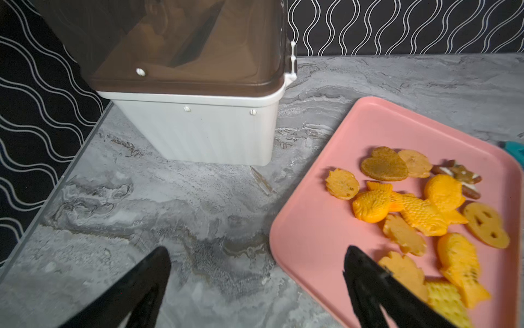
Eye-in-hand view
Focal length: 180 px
Operator: How far apart are the fingertips and the pink tray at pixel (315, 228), in cm? Round it. Leave out the unit.
Robot: 15
Operator: How far is the lid from the end effector fingertips, in cm? Round it. Leave out the unit.
Robot: 14
